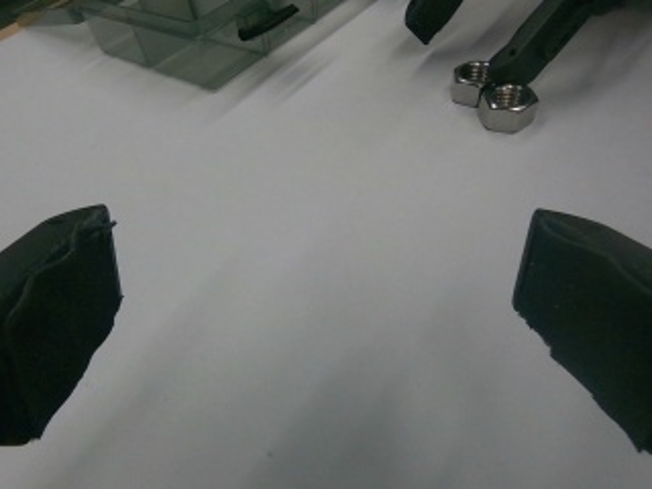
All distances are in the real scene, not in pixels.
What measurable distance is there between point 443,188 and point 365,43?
0.137 meters

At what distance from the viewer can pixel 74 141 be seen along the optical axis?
240 mm

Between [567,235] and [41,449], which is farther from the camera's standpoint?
[41,449]

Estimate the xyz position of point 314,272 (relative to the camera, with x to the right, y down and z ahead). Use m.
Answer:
(-0.005, 0.010, 0.165)

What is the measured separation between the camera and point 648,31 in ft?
0.823

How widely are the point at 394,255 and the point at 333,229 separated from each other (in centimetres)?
2.7

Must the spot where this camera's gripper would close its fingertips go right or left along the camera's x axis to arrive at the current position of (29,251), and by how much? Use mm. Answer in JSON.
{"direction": "left", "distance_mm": 50}

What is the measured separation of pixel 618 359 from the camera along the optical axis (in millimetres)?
73

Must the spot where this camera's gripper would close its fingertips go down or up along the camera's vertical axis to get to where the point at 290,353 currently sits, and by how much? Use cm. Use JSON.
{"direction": "down", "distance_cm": 3.4}

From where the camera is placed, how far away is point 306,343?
0.146m

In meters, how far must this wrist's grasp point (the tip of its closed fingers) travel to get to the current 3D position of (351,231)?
0.066

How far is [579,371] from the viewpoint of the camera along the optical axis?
8.2 centimetres

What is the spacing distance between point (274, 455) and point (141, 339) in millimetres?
64

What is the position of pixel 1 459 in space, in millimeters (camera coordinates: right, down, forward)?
(-101, 67, 128)

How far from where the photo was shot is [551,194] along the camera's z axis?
0.589ft

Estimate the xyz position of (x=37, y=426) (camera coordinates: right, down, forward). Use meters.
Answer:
(-0.046, 0.029, 0.066)

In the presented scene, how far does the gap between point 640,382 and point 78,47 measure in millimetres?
391

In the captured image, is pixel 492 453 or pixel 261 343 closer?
pixel 492 453

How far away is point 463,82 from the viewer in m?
0.218

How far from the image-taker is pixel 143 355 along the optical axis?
0.485 ft

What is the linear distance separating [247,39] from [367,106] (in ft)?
0.259

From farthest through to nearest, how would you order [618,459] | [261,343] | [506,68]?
[506,68] > [261,343] > [618,459]

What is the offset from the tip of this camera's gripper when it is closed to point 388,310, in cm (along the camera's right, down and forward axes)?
(2.1, 2.0, 4.0)

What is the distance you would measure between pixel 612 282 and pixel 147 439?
125 mm

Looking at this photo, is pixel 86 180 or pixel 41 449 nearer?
pixel 41 449

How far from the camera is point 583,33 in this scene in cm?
25.7

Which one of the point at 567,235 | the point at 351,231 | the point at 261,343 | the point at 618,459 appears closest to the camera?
the point at 567,235
